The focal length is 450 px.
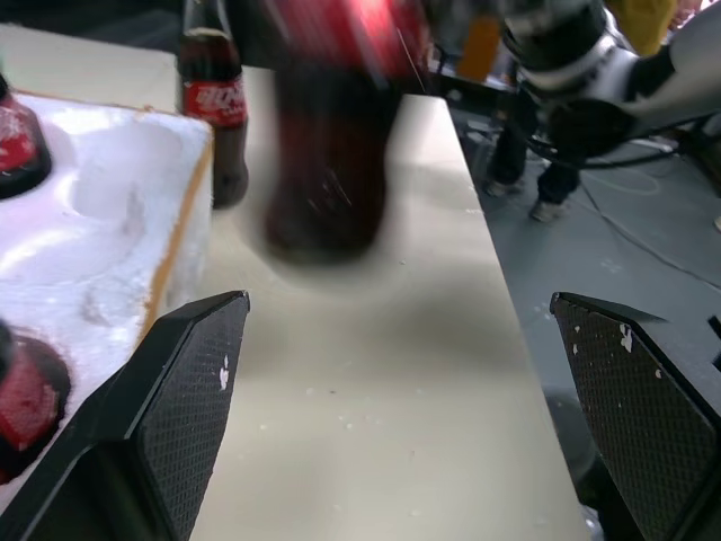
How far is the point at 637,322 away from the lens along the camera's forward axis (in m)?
0.074

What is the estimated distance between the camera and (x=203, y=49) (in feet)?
1.005

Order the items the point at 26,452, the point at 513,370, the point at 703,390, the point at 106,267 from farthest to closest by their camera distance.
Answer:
the point at 513,370 → the point at 106,267 → the point at 26,452 → the point at 703,390

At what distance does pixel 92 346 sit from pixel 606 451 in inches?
6.29

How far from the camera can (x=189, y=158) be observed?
0.822 feet

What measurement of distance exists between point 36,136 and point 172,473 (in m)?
0.260

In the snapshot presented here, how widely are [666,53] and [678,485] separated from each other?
34.4cm

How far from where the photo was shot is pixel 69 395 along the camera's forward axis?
0.145m

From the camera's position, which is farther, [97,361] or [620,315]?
[97,361]

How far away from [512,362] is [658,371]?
248 mm

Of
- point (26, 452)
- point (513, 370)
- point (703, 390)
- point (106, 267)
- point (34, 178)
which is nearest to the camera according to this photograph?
point (703, 390)

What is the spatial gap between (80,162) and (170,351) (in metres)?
0.245

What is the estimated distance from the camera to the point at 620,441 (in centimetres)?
7.7

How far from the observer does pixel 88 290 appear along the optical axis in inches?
6.76

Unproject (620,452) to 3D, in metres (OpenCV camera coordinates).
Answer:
(0.045, 0.031, 0.077)

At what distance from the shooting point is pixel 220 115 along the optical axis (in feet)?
1.076

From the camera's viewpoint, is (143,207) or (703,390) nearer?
(703,390)

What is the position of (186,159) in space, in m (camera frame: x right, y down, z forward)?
(-0.098, -0.064, 0.249)

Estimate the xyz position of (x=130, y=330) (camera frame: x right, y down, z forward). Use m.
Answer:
(-0.085, 0.022, 0.164)

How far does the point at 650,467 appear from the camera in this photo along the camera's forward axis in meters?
0.069

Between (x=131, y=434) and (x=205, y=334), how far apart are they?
2.3cm

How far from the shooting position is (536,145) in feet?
1.284

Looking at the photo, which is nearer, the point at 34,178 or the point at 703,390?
the point at 703,390
